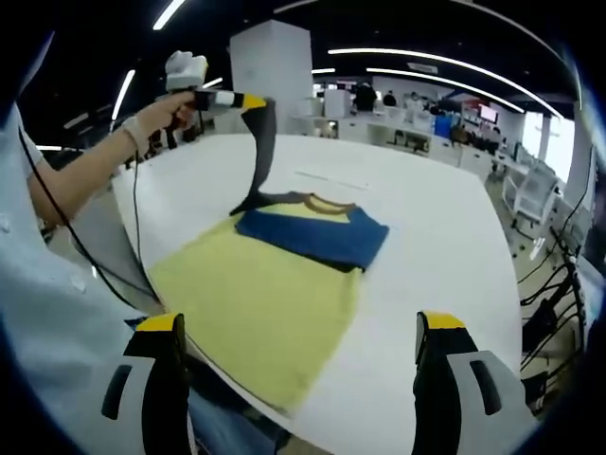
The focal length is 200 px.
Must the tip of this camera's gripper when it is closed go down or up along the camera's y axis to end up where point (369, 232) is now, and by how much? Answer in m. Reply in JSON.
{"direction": "up", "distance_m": 0.046}

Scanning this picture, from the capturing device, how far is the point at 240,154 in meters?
0.99

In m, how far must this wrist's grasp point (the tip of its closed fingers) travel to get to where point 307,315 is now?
0.15

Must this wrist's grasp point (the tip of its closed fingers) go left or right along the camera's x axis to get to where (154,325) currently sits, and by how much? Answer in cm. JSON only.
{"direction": "left", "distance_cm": 8.9}

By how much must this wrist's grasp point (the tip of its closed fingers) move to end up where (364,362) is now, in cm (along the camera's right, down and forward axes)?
(6.8, 11.0, 7.0)

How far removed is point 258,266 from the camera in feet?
1.13

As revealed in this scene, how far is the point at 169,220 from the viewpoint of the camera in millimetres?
495

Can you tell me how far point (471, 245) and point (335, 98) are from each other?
2.51 m

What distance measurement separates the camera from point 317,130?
3.26 meters

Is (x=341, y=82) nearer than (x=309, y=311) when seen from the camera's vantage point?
No

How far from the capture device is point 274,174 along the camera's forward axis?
70.5 centimetres

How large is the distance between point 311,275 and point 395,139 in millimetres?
4764

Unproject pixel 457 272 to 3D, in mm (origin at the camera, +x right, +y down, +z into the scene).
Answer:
(302, 85, 289)

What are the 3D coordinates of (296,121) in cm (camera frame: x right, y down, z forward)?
(-5.0, -176.5, 300.7)

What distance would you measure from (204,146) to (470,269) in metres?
1.75

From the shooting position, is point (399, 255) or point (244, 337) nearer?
point (244, 337)

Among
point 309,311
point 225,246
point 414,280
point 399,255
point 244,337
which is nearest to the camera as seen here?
point 244,337

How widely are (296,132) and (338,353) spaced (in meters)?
3.37

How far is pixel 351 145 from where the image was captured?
1.04m

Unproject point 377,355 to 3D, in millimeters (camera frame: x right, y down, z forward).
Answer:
(98, 161, 202)

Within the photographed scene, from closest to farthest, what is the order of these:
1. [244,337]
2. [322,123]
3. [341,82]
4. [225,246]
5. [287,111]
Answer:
[244,337], [225,246], [287,111], [322,123], [341,82]

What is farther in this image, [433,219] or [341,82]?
[341,82]

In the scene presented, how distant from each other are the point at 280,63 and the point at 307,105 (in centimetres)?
96.0

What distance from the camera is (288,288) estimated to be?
11.97 inches

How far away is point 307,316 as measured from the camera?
26.1 cm

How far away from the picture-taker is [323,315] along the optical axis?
261mm

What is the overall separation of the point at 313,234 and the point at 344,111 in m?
2.44
